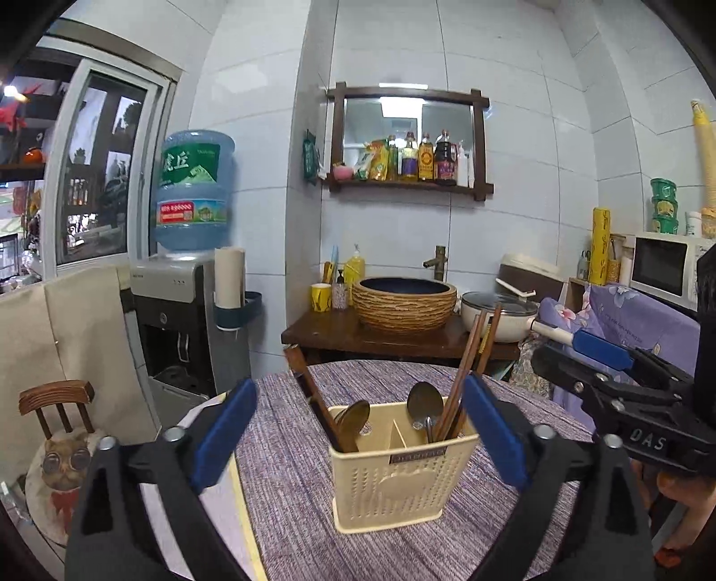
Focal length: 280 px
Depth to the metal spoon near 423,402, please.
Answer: 26 centimeters.
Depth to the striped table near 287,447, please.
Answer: 38 centimeters.
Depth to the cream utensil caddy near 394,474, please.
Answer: 21 centimeters.
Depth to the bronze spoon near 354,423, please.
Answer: 24 centimeters.
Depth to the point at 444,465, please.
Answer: 22 centimeters.
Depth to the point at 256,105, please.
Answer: 77 centimeters.
